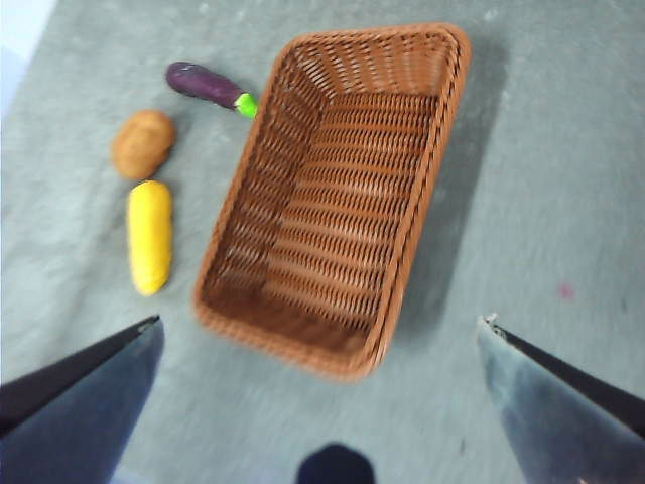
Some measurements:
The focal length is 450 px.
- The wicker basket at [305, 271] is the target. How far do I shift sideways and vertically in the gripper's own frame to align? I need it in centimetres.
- 2.2 centimetres left, 10.7 centimetres down
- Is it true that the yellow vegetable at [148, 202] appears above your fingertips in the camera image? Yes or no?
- Yes
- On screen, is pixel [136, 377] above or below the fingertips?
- Below
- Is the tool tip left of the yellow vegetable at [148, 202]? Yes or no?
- No
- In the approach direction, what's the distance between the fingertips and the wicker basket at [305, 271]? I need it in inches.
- Around 10.5 inches
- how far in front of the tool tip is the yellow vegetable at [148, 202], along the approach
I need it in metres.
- Around 0.371 metres
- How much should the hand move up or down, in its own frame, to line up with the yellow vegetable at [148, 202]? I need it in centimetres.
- 7.1 centimetres down
